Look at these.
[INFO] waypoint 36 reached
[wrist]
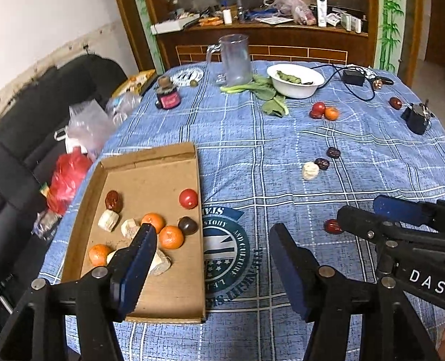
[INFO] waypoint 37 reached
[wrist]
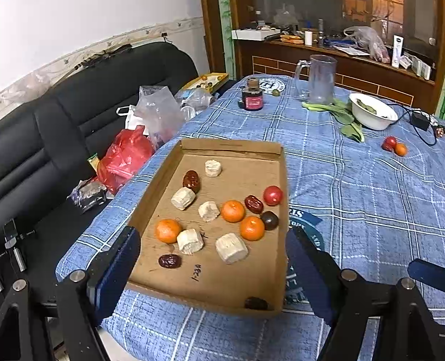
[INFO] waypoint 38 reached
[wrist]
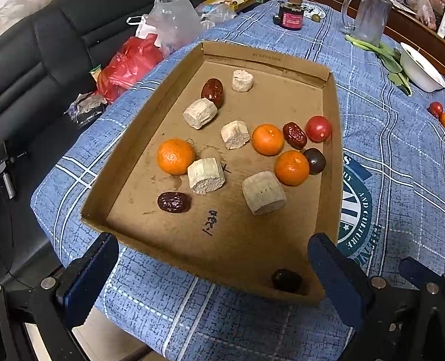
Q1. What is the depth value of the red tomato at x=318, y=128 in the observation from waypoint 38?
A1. 23.4 cm

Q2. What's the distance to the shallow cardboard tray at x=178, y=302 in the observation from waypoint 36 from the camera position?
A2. 25.5 cm

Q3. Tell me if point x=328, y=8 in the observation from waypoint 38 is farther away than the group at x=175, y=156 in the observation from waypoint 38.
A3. yes

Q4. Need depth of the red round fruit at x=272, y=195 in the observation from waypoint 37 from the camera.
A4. 33.5 cm

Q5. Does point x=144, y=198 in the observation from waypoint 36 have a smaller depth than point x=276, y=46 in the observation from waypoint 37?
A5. yes

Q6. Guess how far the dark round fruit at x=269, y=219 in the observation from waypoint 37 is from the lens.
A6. 30.8 cm

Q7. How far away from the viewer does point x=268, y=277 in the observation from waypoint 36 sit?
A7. 26.8 cm

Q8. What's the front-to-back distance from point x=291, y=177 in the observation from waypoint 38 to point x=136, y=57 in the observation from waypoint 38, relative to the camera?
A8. 38.7 cm

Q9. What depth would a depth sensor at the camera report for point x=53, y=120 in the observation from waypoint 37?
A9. 81.1 cm

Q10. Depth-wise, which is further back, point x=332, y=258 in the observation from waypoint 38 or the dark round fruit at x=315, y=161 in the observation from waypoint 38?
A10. the dark round fruit at x=315, y=161 in the observation from waypoint 38

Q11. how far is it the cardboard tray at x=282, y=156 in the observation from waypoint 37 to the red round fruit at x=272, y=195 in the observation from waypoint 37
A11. 10.4 cm

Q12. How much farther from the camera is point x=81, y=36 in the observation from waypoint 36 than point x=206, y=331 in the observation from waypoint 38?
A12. 92.5 cm

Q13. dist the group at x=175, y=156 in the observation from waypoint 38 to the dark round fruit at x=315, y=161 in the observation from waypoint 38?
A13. 14.0 cm

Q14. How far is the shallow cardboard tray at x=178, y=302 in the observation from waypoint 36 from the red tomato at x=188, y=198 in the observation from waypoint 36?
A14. 15.5 cm

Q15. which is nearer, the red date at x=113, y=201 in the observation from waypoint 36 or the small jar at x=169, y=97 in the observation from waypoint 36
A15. the red date

